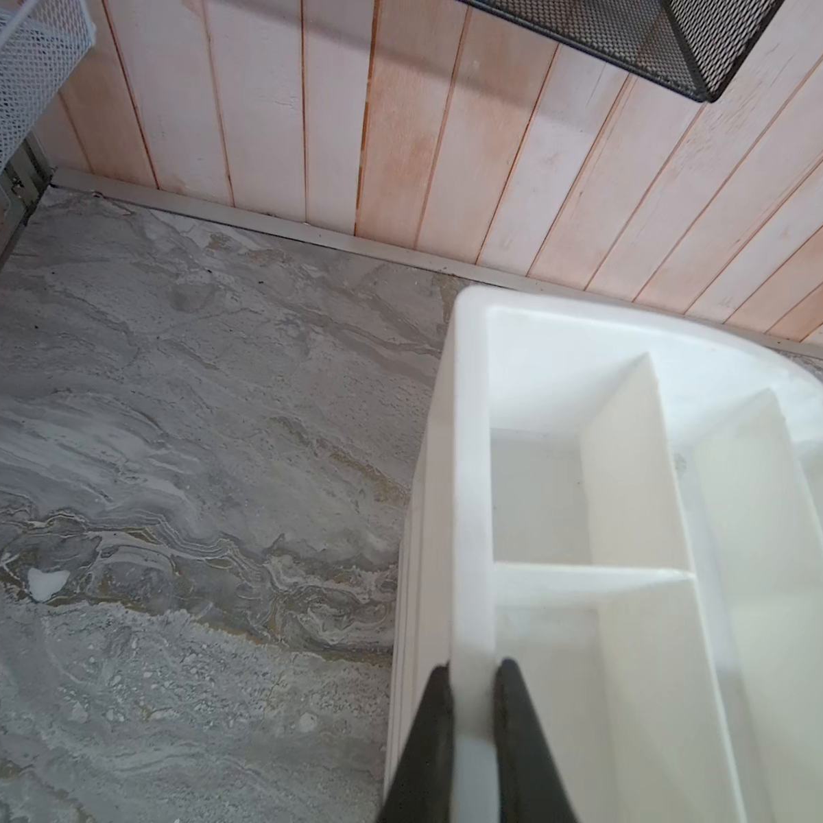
Q: If I'm the end effector, what's the offset to the white organizer @ (653,447) from my fingertips?
A: 0.059 meters right / 0.012 meters up / 0.070 meters forward
